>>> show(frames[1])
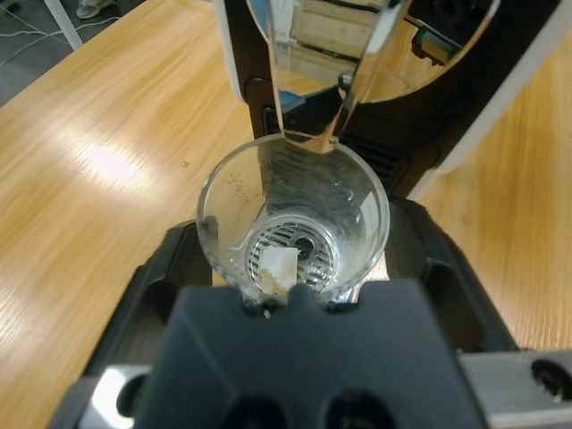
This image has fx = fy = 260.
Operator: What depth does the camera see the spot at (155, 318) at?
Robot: About 78 mm.
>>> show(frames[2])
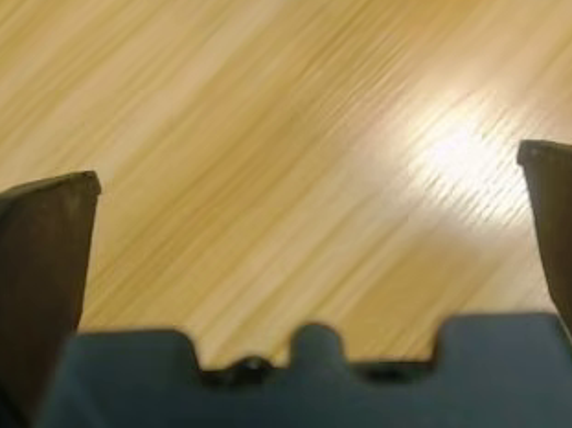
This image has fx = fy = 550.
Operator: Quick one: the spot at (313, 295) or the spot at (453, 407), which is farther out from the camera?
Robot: The spot at (313, 295).
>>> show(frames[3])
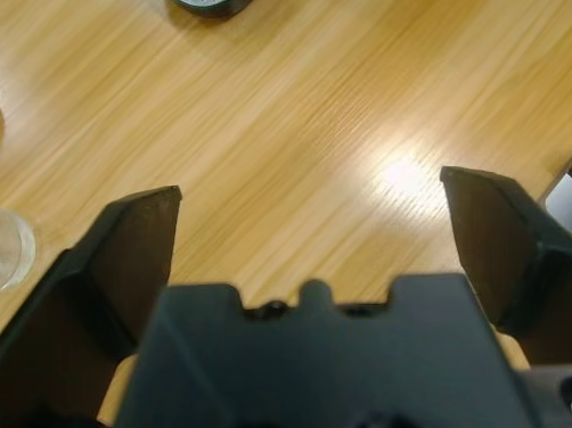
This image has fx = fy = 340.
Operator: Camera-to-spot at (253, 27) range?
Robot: About 281 mm.
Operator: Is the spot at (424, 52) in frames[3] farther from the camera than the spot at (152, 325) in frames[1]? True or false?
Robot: True.
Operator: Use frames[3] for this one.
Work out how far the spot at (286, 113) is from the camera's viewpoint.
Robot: About 273 mm.
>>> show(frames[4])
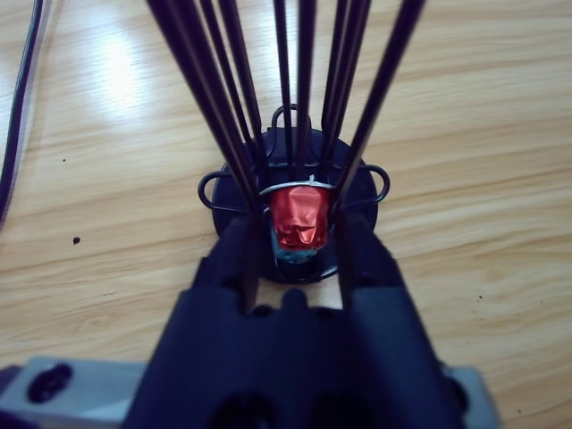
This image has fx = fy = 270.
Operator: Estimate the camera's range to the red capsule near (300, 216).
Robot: About 91 mm.
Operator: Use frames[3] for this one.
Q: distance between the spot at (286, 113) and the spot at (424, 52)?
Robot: About 127 mm.
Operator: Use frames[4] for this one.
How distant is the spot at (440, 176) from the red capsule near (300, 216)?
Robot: About 143 mm.
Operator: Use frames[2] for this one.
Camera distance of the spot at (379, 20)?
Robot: About 277 mm.
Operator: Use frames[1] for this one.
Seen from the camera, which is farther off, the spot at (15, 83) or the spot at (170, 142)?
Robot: The spot at (15, 83).
